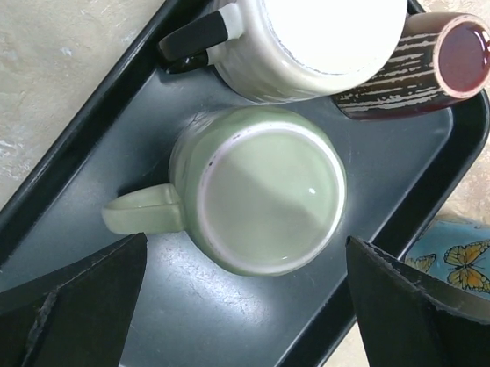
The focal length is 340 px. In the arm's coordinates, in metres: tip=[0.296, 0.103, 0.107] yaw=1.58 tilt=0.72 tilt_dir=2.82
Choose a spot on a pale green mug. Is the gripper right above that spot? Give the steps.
Pale green mug: at (255, 191)
Spot straight below the gripper: (244, 240)
Offset right in the picture: about 0.005 m
Offset up in the picture: about 0.022 m
Picture right, in the arm's axes = (cos(yaw), sin(yaw)) = (cos(1.58), sin(1.58)) = (-0.009, 1.000)
Picture up, in the arm's axes = (-sin(yaw), cos(yaw)) = (-1.000, -0.009)
Move = offset right * picture right + offset up * picture up = 0.005 * (-0.009, 1.000) + 0.022 * (-1.000, -0.009) = (-0.022, 0.005) m
New position = tip + move = (0.296, 0.103) + (-0.022, 0.005) = (0.274, 0.108) m
Distance to move = sqrt((-0.022)^2 + 0.005^2) = 0.023 m
Lined up (within 0.02 m)? 0.023 >= 0.02, so no
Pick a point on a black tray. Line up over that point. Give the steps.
Black tray: at (212, 329)
Spot straight below the gripper: (244, 240)
Offset right in the picture: about -0.003 m
Offset up in the picture: about -0.101 m
Picture right, in the arm's axes = (cos(yaw), sin(yaw)) = (cos(1.58), sin(1.58)) = (-0.009, 1.000)
Picture up, in the arm's axes = (-sin(yaw), cos(yaw)) = (-1.000, -0.009)
Move = offset right * picture right + offset up * picture up = -0.003 * (-0.009, 1.000) + (-0.101) * (-1.000, -0.009) = (0.101, -0.002) m
New position = tip + move = (0.296, 0.103) + (0.101, -0.002) = (0.397, 0.101) m
Distance to move = sqrt(0.101^2 + (-0.002)^2) = 0.101 m
Lined up already (within 0.02 m)? 0.101 >= 0.02, so no
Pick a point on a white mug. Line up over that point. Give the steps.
White mug: at (286, 37)
Spot straight below the gripper: (244, 240)
Offset right in the picture: about 0.021 m
Offset up in the picture: about 0.088 m
Picture right, in the arm's axes = (cos(yaw), sin(yaw)) = (cos(1.58), sin(1.58)) = (-0.009, 1.000)
Picture up, in the arm's axes = (-sin(yaw), cos(yaw)) = (-1.000, -0.009)
Move = offset right * picture right + offset up * picture up = 0.021 * (-0.009, 1.000) + 0.088 * (-1.000, -0.009) = (-0.088, 0.020) m
New position = tip + move = (0.296, 0.103) + (-0.088, 0.020) = (0.208, 0.123) m
Distance to move = sqrt((-0.088)^2 + 0.020^2) = 0.090 m
Lined up already (within 0.02 m)? 0.090 >= 0.02, so no
